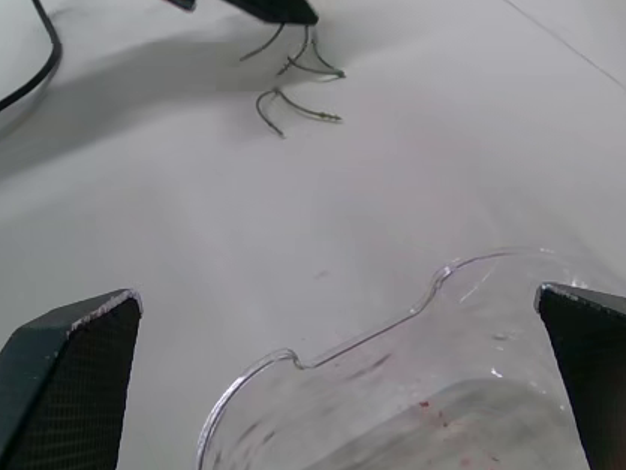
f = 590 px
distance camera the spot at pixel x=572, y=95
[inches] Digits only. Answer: 14.2
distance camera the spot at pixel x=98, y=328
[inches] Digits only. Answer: 3.1
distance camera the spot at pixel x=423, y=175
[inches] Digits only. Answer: 12.7
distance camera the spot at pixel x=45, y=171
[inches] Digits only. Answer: 13.2
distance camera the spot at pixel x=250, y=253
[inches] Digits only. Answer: 11.6
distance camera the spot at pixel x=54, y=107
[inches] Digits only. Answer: 14.6
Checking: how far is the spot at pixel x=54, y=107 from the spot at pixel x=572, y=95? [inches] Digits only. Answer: 12.6
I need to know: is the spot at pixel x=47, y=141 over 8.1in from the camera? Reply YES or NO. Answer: YES
